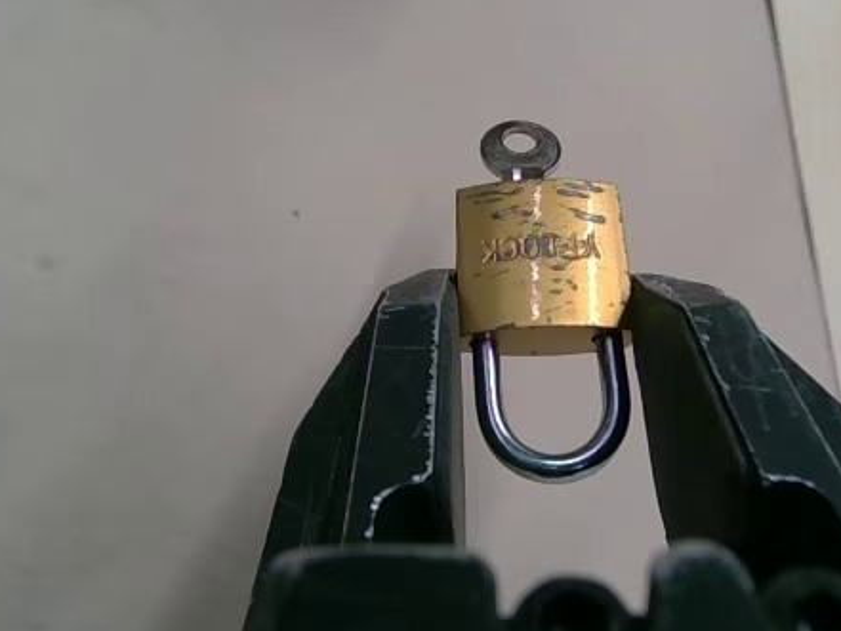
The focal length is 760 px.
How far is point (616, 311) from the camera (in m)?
0.10
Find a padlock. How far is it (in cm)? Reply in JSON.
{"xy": [544, 277], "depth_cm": 10.1}
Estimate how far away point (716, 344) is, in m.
0.08
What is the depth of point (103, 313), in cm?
12.2
